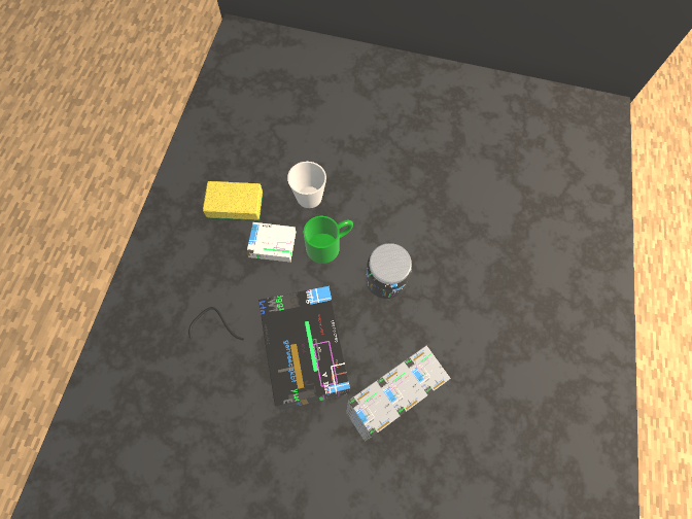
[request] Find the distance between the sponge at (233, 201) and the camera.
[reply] Looks like 1.020 meters.
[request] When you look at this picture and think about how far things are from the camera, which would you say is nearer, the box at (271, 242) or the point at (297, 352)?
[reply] The point at (297, 352) is nearer.
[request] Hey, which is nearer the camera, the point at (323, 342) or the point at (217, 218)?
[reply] The point at (323, 342) is nearer.
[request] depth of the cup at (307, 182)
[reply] That's 1.063 meters.
